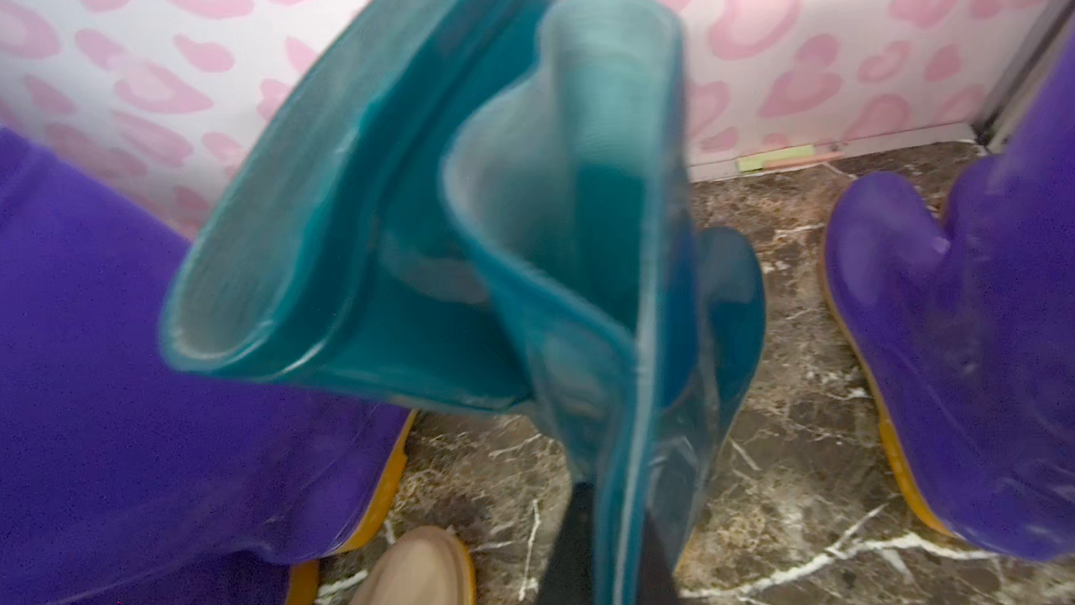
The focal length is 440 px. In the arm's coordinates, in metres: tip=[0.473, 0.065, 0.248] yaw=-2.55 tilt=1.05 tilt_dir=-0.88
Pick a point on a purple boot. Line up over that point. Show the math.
Purple boot: pixel (116, 370)
Spot straight below the gripper: (669, 546)
Error right in the image ≈ -0.205 m
Error up in the image ≈ 0.050 m
Image right, in the arm's axes = (cos(yaw), sin(yaw)) = (cos(-2.55), sin(-2.55)) = (-0.830, -0.558)
Image up, in the arm's axes = (-sin(yaw), cos(yaw)) = (0.558, -0.830)
Move = error right · image right + error up · image up = -0.205 · (-0.830, -0.558) + 0.050 · (0.558, -0.830) = (0.198, 0.073) m
New position = tip + move = (0.473, 0.065) + (0.198, 0.073) = (0.671, 0.138) m
Distance to move = √(0.198² + 0.073²) = 0.211 m
Lined up before the move (within 0.02 m)? 0.211 ≥ 0.02, so no
